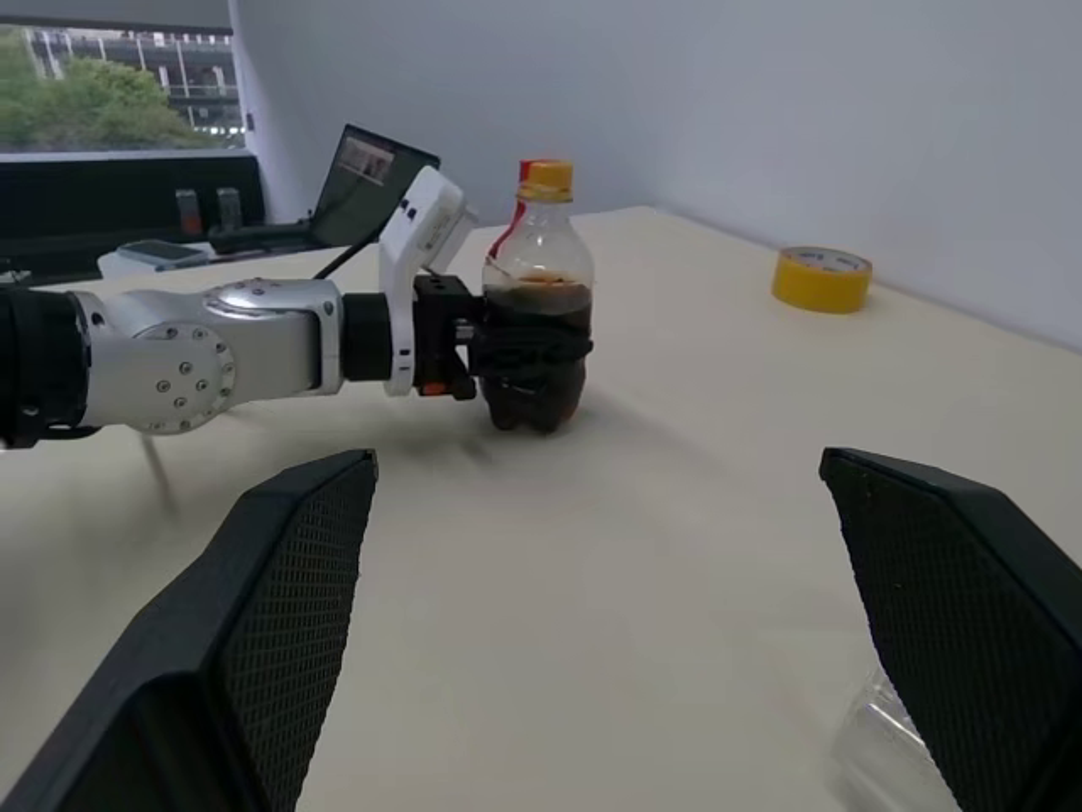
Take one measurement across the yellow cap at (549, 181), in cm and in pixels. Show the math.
Physical size ≈ 2.6 cm
Edges: (523, 181), (572, 181)
Apparent size = 572 - 523 = 49 px
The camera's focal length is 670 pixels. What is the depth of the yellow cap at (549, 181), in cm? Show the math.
Distance from the camera = focal length · physical size / apparent size = 670 · 2.6 / 49 = 35.6 cm
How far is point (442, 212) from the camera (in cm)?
32.0
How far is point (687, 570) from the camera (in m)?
0.318
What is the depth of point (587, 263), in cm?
37.9
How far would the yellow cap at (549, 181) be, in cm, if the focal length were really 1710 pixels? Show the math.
Distance from the camera = focal length · physical size / apparent size = 1710 · 2.6 / 49 = 90.7 cm
